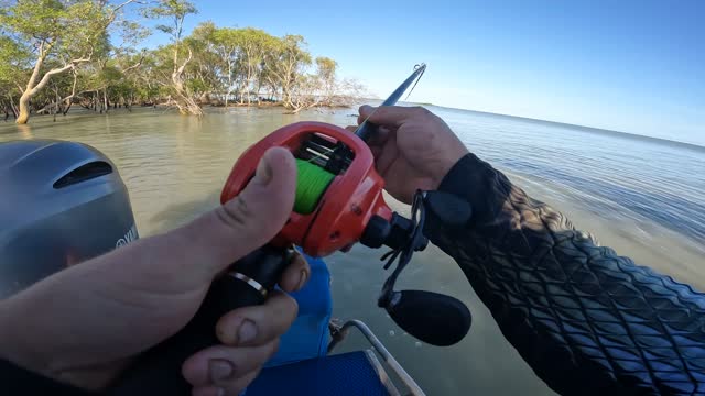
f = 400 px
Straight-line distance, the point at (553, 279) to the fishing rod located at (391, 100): 13.0 inches.
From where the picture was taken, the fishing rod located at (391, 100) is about 23.9 inches away.
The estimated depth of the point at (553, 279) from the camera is 18.8 inches.
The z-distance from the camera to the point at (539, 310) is 18.9 inches.
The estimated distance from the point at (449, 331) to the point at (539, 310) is 6.2 inches.
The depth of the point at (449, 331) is 15.3 inches.
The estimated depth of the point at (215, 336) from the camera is 14.4 inches.
